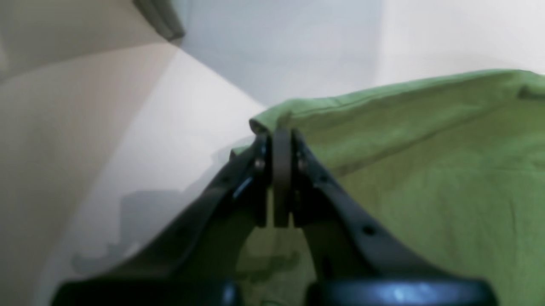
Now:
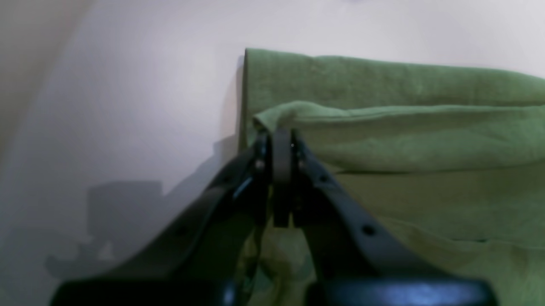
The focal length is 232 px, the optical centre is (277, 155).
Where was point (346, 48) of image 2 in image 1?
hidden
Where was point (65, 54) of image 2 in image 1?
[86, 198]
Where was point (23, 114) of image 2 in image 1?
[51, 247]
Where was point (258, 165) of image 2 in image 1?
on the gripper
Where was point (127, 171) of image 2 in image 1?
hidden
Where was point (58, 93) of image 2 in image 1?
[79, 230]
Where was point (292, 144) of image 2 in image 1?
on the gripper
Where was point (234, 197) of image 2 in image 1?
on the gripper
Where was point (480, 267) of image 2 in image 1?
out of view
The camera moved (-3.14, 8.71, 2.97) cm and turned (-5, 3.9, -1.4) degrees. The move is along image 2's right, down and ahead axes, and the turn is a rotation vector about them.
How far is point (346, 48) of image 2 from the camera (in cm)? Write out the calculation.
Match in image 1: hidden, so can't triangulate
Estimated depth ≈ 17.4 cm
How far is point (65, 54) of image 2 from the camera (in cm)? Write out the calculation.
Match in image 1: (86, 198)
Lens distortion: small
Without the rotation = (86, 198) rotated by (5, -3.9, 1.4) degrees = (60, 174)
Parallax in y = 174 - 54 = 120 px
Pixels from centre = 174 - 155 = 19 px
Depth = (focal length · move down - pixels from centre · move ahead) / parallax = (232 · 8.71 - 19 · 2.97) / 120 = (2020.72 - 56.43) / 120 = 1964.29 / 120 = 16.4 cm
